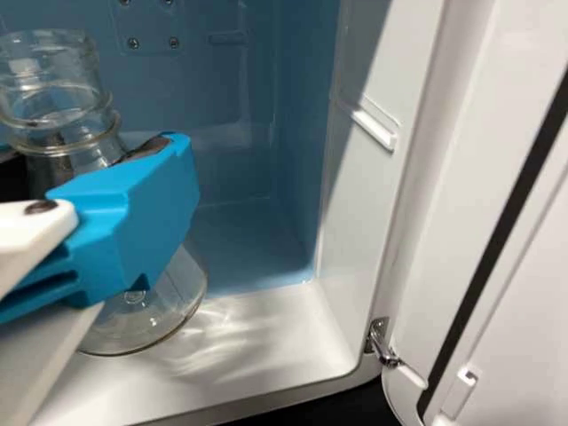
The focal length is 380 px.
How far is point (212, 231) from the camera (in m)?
0.342
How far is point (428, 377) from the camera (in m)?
0.206
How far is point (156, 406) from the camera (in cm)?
22.2
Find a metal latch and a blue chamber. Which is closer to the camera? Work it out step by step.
Metal latch: pixel (377, 345), depth ≈ 22.6 cm
Blue chamber: pixel (227, 73), depth ≈ 30.2 cm
Compare the depths: 22.6 < 30.2
Answer: metal latch
